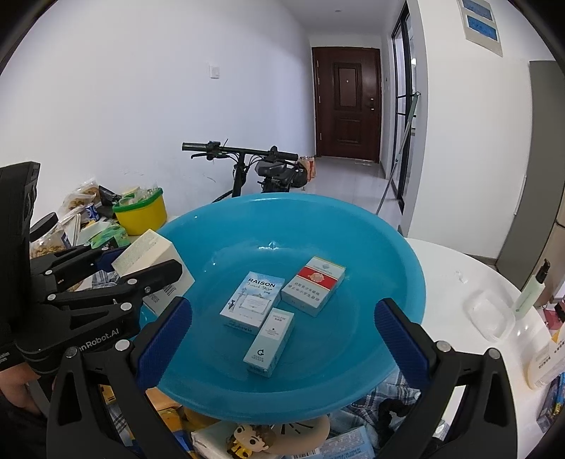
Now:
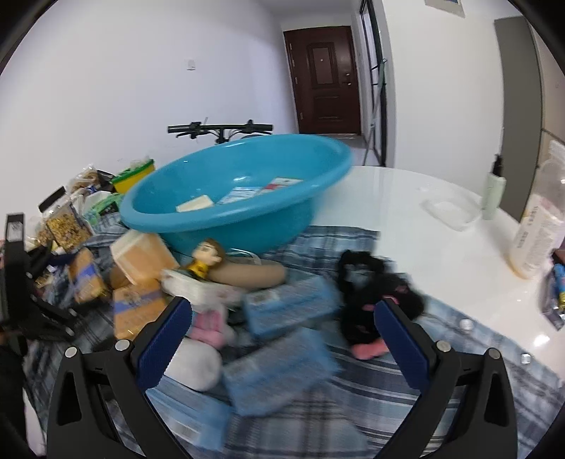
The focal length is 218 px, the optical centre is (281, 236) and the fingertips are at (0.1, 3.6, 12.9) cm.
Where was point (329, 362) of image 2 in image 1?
out of view
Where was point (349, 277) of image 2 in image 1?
[391, 423]
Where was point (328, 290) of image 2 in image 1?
[369, 441]
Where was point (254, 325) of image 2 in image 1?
out of view
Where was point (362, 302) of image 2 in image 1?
out of view
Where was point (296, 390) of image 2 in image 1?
out of view
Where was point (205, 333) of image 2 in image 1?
out of view
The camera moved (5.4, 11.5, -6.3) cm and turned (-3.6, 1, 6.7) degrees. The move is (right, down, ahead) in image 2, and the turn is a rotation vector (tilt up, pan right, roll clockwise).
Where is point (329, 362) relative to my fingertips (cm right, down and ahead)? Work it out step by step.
In image 1: out of view, so can't triangulate
Estimated depth ≈ 12.5 cm
Right of the camera ≈ 3.2 cm
Down from the camera ≈ 8.4 cm
From the fingertips = (right, down, depth) - fingertips = (3.2, 8.4, 12.5) - (0.1, 3.6, 12.9) = (3.1, 4.8, -0.4) cm
Would the fingertips close on that exact spot? no
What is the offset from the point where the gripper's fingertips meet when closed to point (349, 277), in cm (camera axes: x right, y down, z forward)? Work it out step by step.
In image 1: (391, 423)
Lens distortion: too large to triangulate
Estimated depth ≈ 20.0 cm
Right of the camera ≈ 6.6 cm
Down from the camera ≈ 4.0 cm
From the fingertips = (right, down, depth) - fingertips = (6.6, 4.0, 20.0) - (0.1, 3.6, 12.9) = (6.5, 0.4, 7.1) cm
Would the fingertips close on that exact spot? no
